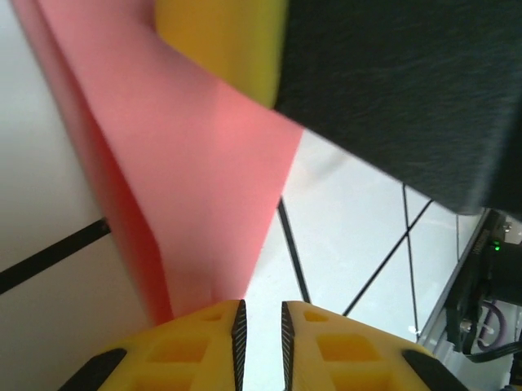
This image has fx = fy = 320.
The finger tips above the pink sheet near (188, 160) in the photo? No.
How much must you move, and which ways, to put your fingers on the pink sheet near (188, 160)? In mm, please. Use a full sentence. The end effector reaches the pink sheet with its fingertips after moving 21 millimetres to the left, 42 millimetres up and 14 millimetres forward.
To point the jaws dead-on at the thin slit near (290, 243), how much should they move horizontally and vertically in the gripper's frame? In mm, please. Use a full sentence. The horizontal and vertical correction to target the thin slit near (290, 243) is 10 millimetres to the right and 1 millimetre up.
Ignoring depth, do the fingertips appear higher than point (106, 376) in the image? Yes.
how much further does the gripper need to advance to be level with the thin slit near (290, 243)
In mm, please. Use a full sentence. In the gripper's forward direction, the gap from the tips to the thin slit near (290, 243) measures 34 millimetres.
